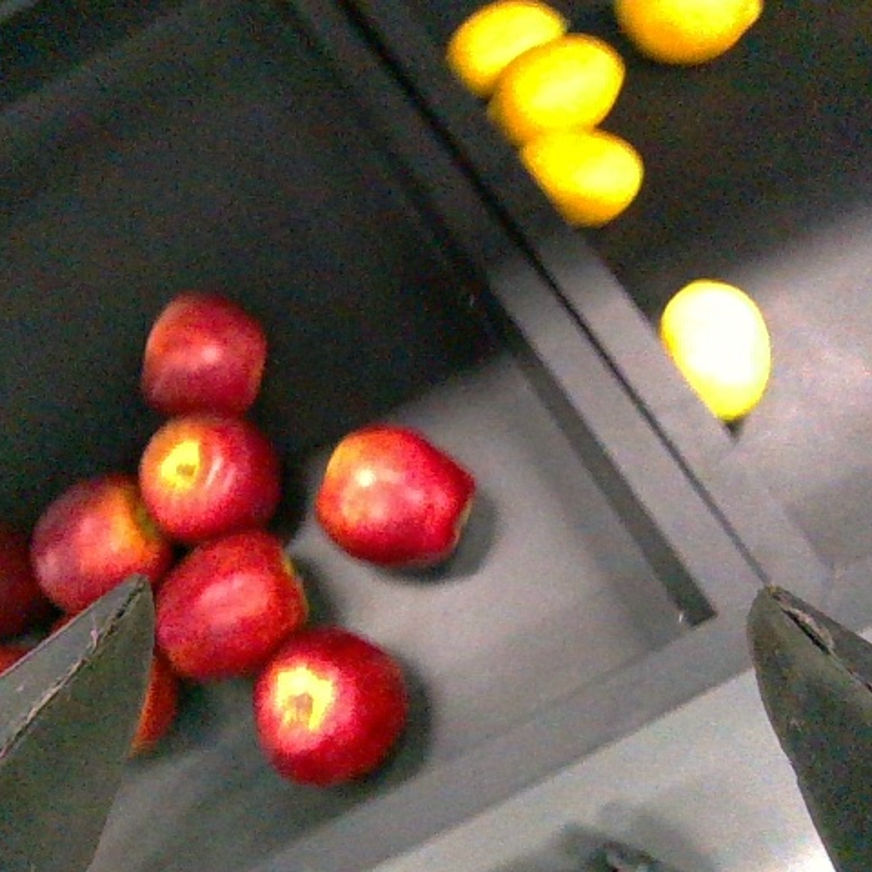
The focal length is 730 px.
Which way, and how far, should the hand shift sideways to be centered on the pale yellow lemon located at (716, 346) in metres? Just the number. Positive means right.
+0.160

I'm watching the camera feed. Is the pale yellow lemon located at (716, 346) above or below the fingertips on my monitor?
Above

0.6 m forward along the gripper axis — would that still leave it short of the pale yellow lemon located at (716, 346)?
No

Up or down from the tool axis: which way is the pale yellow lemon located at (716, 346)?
down

